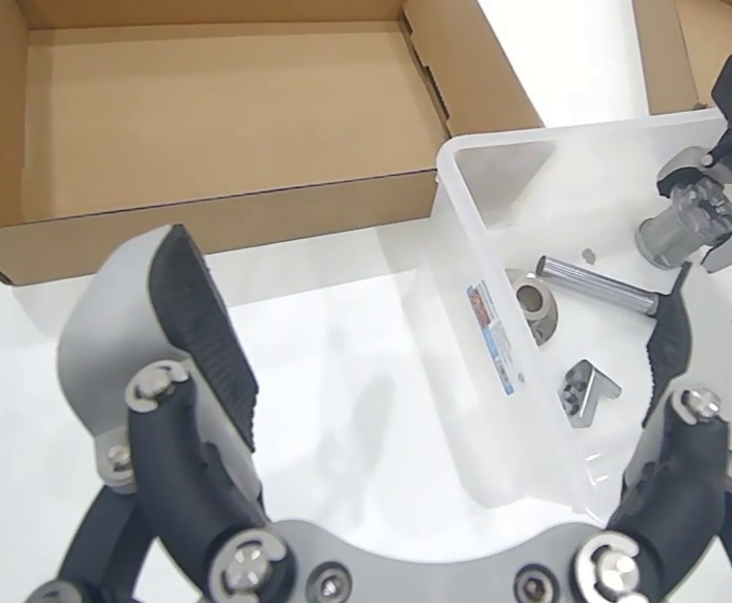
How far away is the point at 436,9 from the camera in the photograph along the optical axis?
0.365m

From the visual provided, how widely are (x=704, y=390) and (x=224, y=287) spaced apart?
0.271 meters

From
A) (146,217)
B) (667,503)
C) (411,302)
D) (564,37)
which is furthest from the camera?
(564,37)

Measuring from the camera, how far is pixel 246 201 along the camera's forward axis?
0.270 metres

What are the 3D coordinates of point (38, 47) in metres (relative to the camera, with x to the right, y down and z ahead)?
(-0.236, -0.181, 0.344)

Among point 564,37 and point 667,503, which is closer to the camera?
point 667,503

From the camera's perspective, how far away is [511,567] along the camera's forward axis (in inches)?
2.53

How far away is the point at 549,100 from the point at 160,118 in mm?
319

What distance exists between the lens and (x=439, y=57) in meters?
0.367

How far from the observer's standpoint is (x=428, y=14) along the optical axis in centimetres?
37.3

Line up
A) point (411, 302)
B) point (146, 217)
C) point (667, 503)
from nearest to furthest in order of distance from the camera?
point (667, 503)
point (146, 217)
point (411, 302)

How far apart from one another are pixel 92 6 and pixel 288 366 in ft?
0.966

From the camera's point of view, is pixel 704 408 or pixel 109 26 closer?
pixel 704 408

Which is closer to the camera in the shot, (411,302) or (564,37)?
(411,302)

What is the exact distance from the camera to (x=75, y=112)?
0.332m

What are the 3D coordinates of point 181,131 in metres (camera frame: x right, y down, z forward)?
(-0.128, -0.117, 0.340)

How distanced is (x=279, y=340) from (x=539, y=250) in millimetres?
195

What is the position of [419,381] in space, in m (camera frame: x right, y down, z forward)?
(0.033, 0.048, 0.305)

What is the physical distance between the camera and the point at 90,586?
0.257 feet

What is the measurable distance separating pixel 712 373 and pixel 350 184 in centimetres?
22.4

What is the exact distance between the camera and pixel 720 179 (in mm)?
307

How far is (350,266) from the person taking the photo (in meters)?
0.324

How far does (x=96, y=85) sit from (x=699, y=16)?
626mm
